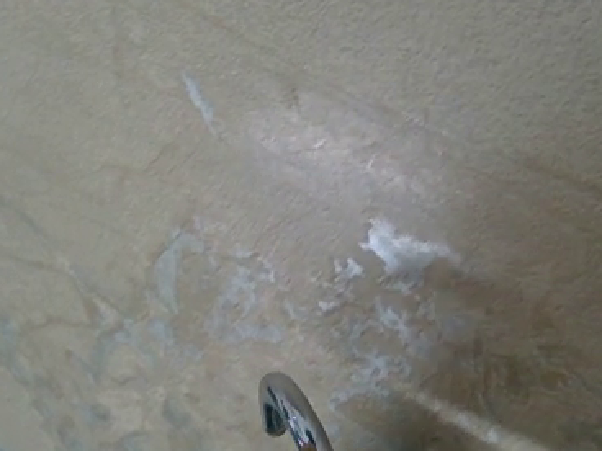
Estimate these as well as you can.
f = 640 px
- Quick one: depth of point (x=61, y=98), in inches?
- Approximately 4.9 in.
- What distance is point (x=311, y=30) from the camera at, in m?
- Approximately 0.092 m.
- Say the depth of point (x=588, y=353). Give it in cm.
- Approximately 8.7 cm.
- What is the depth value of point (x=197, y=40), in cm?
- Approximately 10.3 cm.
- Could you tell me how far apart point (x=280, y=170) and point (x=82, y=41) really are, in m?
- Approximately 0.044 m.
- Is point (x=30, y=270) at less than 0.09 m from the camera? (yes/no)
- No.
